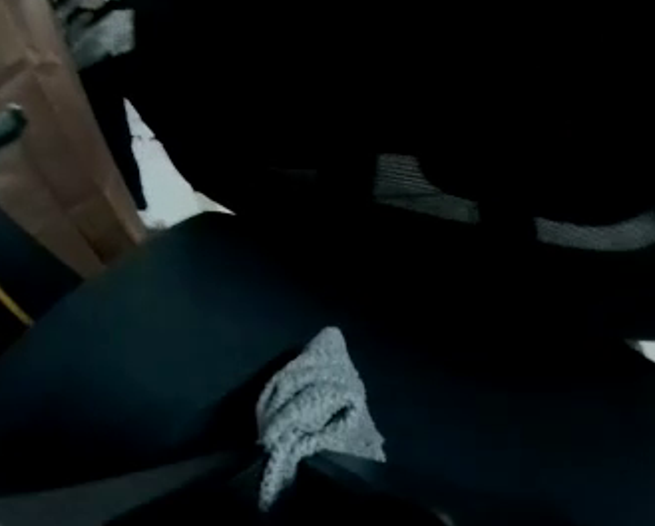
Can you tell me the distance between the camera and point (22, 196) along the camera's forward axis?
0.46m

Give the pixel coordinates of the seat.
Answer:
[544, 387]

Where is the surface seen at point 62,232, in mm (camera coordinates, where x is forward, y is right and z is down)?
(565, -627, -91)

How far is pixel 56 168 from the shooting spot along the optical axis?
0.50 m

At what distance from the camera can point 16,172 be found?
1.425 ft

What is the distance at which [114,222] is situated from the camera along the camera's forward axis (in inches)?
24.84

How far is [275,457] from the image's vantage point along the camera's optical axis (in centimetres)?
8.8

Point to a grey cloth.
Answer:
(315, 403)

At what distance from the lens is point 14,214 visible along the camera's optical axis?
458 millimetres

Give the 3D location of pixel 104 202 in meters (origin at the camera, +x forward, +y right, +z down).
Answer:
(0.599, -0.520, -0.157)

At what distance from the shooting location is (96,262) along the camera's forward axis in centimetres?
64.7

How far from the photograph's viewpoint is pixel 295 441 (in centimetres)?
9.3
